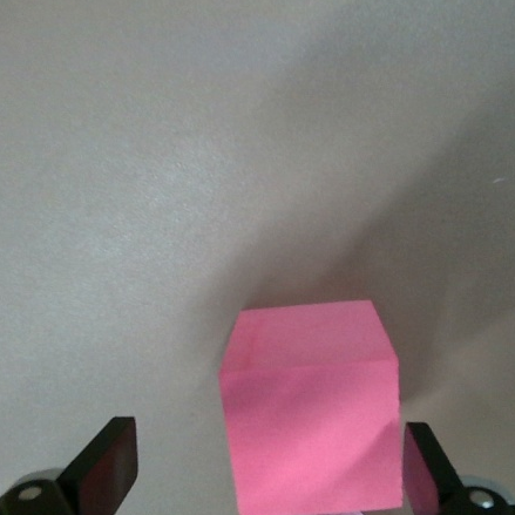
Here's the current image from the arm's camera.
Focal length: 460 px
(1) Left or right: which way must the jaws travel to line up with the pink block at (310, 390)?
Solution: right
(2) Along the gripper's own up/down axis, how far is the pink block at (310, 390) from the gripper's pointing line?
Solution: up by 2.5 cm
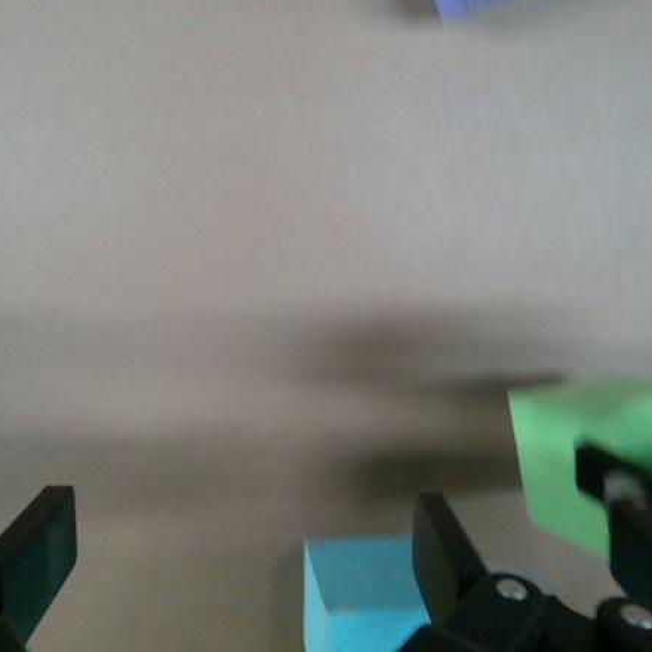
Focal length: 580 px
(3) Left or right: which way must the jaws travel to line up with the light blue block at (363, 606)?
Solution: right
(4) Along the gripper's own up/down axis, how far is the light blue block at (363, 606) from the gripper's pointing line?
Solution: down by 7.8 cm
